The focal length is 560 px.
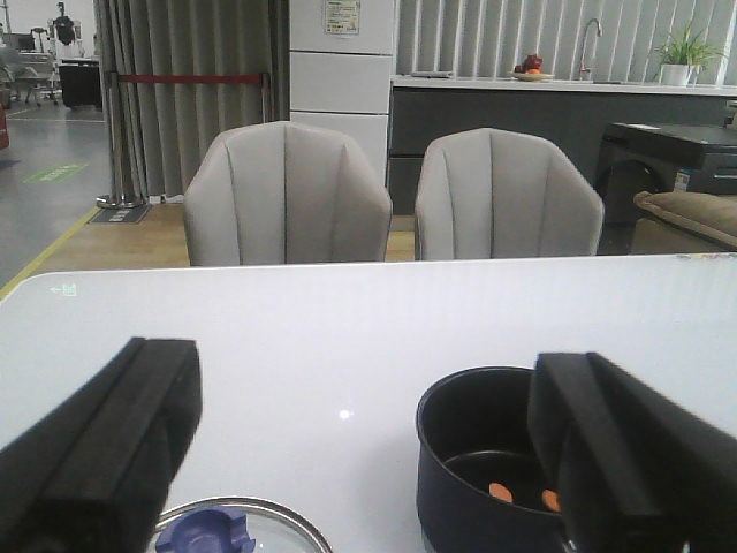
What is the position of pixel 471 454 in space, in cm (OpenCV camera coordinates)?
(9.1, 18.1, 50.4)

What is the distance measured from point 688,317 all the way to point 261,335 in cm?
60.7

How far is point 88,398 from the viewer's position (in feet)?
0.265

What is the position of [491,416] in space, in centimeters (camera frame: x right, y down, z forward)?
(10.7, 14.5, 49.7)

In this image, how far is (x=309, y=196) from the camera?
1428 millimetres

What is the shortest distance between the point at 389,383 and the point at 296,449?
0.146 metres

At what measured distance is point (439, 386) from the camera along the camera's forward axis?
46.5 cm

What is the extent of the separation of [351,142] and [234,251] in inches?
15.96

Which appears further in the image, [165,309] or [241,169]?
[241,169]

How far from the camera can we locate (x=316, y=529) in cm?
42.0

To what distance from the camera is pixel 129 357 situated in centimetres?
9.0

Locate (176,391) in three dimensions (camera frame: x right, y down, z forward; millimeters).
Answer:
(-30, 22, 88)

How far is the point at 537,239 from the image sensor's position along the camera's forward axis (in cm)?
149.1

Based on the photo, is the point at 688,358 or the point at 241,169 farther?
the point at 241,169

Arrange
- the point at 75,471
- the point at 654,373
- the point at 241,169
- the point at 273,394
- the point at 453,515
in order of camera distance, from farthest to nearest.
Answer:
1. the point at 241,169
2. the point at 654,373
3. the point at 273,394
4. the point at 453,515
5. the point at 75,471

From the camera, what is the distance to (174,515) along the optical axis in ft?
1.420

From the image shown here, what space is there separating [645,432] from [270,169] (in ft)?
4.538

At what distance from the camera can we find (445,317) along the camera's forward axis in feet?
2.600

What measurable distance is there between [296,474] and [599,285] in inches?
24.97

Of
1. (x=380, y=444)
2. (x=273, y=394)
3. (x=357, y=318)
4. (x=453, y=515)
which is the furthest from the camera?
(x=357, y=318)

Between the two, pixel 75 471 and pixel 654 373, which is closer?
pixel 75 471

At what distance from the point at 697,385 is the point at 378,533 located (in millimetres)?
436

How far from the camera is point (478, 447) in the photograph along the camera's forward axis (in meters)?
0.506
